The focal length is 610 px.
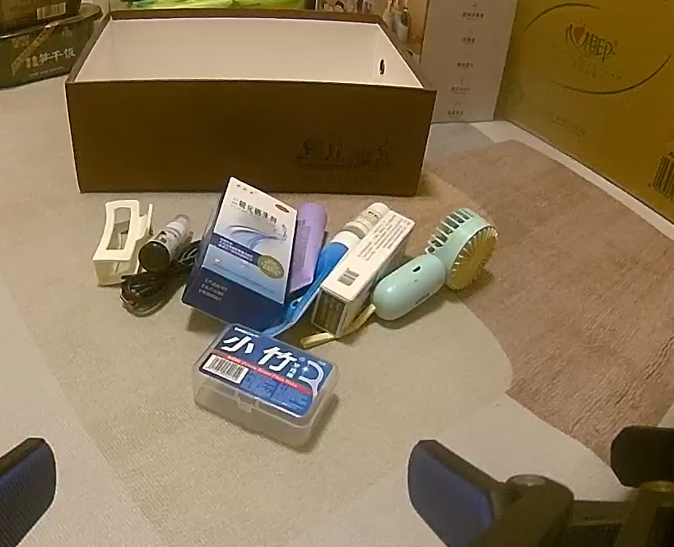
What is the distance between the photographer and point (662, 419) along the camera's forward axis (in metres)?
0.441

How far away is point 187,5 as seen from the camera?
0.785 m

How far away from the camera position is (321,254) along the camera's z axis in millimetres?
490

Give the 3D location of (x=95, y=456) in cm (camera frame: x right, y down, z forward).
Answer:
(-14.9, 11.5, 35.1)

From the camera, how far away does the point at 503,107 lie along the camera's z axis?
81.0 centimetres

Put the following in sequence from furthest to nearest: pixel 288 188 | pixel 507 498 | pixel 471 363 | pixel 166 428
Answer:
pixel 288 188, pixel 471 363, pixel 166 428, pixel 507 498

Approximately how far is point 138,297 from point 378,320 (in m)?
0.186

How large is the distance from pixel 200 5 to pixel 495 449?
70.1 centimetres

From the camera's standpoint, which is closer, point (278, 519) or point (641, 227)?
point (278, 519)

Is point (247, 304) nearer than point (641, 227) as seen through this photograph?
Yes

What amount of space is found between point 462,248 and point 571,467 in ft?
0.621

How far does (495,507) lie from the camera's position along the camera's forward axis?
0.309ft

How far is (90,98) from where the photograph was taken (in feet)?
1.650

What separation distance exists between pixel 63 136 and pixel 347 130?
0.333m

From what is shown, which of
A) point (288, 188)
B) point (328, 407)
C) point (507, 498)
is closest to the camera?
point (507, 498)

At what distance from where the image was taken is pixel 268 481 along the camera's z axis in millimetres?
357

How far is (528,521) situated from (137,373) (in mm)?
365

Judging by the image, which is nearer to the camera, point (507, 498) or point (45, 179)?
point (507, 498)

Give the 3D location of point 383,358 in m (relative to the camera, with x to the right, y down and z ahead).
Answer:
(0.035, 0.062, 0.450)

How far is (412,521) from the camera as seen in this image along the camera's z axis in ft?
1.143

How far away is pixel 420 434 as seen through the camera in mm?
401

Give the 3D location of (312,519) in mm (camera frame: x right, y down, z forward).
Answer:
(-11, 144, 341)

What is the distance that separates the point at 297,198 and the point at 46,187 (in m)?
0.255
